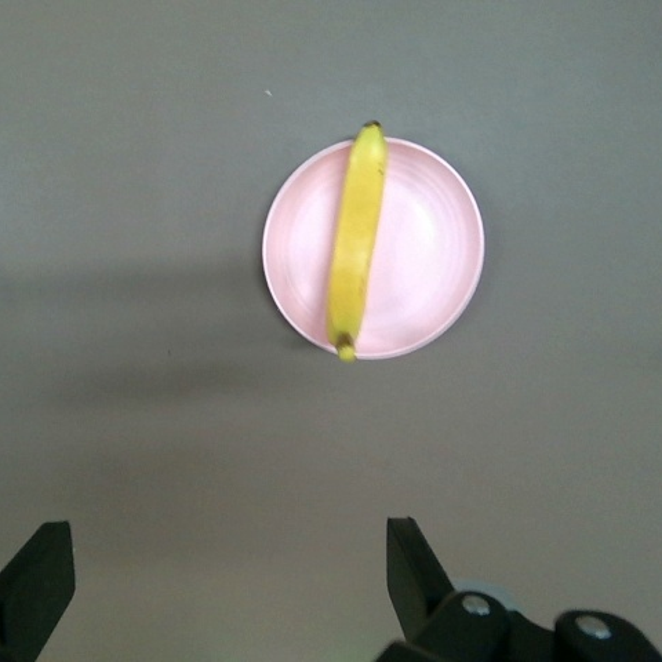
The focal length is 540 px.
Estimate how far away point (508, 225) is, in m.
0.48
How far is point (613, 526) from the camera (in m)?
0.54
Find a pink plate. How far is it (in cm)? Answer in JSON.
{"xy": [428, 248], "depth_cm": 48.6}
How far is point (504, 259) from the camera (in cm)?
49.2
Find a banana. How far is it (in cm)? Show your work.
Location: (356, 233)
Opposite edges: (337, 352), (373, 122)
Size in the image = √((373 − 337)² + (352 − 122)²) = 233 px
True size ≈ 20.4 cm
Distance = focal length × true size ÷ size in the image = 540 × 20.4 ÷ 233 = 47.3 cm
